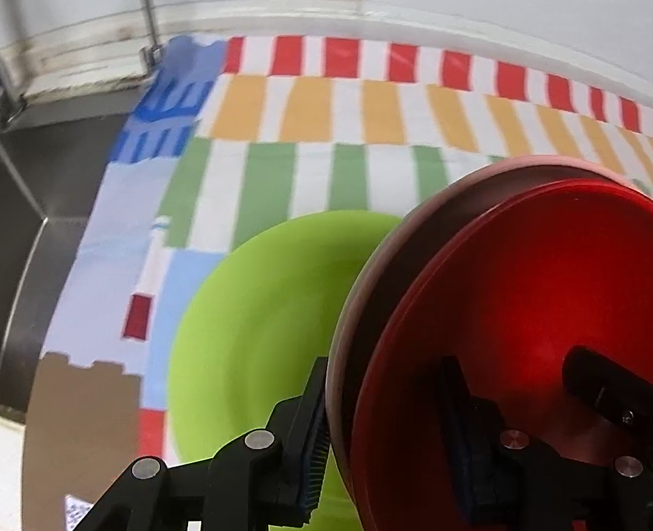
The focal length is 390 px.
distance camera point 217,309
In metres, please. Format: JSON
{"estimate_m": 0.203}
Tell me how far into the scene point 233,224 sits, measured from the camera. In metres, please. Format: JSON
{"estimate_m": 0.257}
Please give distance of point 257,352 from point 204,256. In metres, please. Format: JSON
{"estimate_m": 0.077}
